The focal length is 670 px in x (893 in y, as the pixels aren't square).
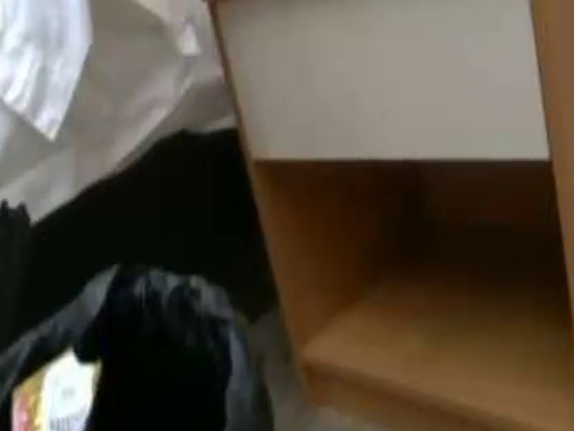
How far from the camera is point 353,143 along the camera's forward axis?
2.260ft

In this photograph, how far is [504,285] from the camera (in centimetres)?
85.6

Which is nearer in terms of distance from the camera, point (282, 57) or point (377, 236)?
point (282, 57)

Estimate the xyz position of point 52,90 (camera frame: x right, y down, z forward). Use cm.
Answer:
(-22.4, -9.0, 63.2)

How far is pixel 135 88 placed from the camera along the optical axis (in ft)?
2.327

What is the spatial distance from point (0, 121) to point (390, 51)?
375mm

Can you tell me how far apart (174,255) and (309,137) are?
253 millimetres

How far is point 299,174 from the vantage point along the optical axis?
870mm

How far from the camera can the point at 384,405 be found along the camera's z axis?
2.705 ft

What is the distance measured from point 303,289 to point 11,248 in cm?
77.5

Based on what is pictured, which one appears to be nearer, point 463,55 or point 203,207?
point 463,55

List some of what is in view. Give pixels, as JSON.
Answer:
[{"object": "bin", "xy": [179, 423]}]

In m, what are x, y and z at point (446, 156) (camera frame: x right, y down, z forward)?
(0.143, -0.040, 0.616)

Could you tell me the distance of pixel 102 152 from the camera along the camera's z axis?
0.717m

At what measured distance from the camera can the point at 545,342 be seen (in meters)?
0.746

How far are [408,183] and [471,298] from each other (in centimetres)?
20.3

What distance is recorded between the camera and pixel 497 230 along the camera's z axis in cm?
96.3

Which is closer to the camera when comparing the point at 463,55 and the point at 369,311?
the point at 463,55
